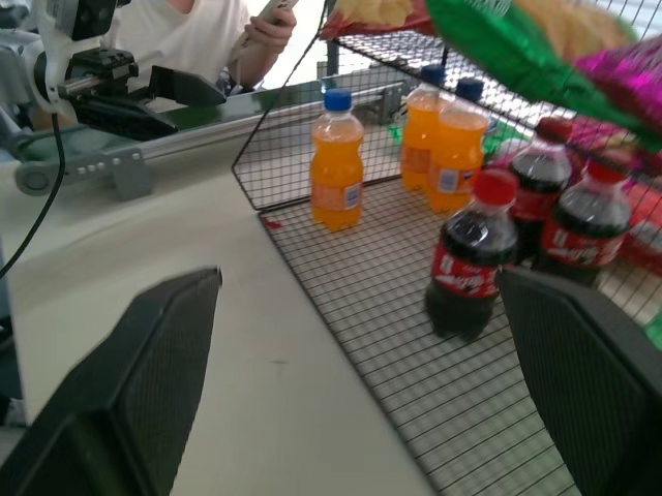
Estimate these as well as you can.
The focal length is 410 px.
Input: If the photo were read like a map with north at the top, which of the cola bottle seen at 477,243 or the orange bottle seen at 336,167 would be further north?
[A] the orange bottle [B] the cola bottle
Output: A
Input: Is the x-value of the cola bottle seen at 477,243 larger than that of the orange bottle seen at 336,167 in the image?
[A] no [B] yes
Output: B
Input: If you rotated the image a full 360 degrees, which side of the cola bottle seen at 477,243 would the orange bottle seen at 336,167 be on, left or right?
[A] left [B] right
Output: A
